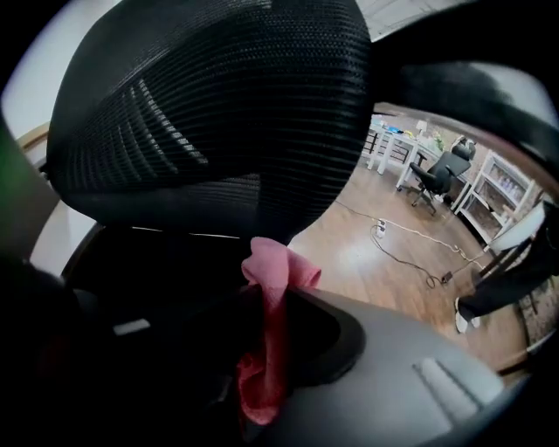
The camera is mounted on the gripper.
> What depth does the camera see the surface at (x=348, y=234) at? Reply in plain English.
Maybe 855 mm.
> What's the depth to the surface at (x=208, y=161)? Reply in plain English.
Roughly 78 mm.
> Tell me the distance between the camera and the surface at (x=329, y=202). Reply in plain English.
The depth is 80 mm.
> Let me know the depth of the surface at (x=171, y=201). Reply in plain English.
Roughly 109 mm from the viewpoint.
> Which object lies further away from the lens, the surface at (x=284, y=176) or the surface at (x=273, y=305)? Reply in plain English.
My answer is the surface at (x=273, y=305).
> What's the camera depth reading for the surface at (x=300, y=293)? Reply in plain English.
Around 85 mm.
